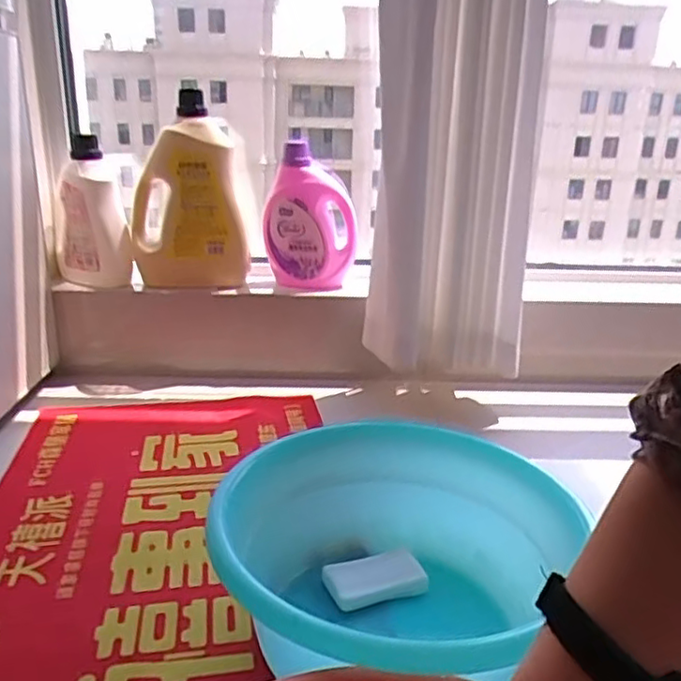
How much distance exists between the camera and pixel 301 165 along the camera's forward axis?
4.344ft

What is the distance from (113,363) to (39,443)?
0.354 m

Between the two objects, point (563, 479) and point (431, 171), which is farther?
point (563, 479)

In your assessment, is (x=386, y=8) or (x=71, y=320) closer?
(x=386, y=8)

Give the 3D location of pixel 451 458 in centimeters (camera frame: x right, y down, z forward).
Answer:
(14.3, 15.1, 83.6)

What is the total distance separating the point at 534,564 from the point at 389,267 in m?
0.565

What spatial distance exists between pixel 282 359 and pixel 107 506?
610 millimetres

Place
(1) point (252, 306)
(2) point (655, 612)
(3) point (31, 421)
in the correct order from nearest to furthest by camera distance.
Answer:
(2) point (655, 612), (3) point (31, 421), (1) point (252, 306)

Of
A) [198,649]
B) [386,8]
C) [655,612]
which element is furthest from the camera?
[386,8]

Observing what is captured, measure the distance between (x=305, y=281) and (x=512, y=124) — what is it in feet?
1.706

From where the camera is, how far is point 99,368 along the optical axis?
1.442m

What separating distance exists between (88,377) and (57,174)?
43.2 centimetres

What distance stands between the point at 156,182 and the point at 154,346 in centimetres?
36.0

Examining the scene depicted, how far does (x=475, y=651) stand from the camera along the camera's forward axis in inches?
19.00

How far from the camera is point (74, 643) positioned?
685 millimetres

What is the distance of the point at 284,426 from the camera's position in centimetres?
121.6

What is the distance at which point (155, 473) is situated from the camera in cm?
101.7

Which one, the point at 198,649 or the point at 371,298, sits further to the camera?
the point at 371,298

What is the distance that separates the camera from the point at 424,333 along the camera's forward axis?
1176mm

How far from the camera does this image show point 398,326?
3.842ft

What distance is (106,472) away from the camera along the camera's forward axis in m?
1.008

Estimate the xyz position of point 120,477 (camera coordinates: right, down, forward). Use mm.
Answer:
(-336, 210, 995)

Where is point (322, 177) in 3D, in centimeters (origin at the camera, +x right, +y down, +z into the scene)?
(-3.7, -33.3, 133.4)
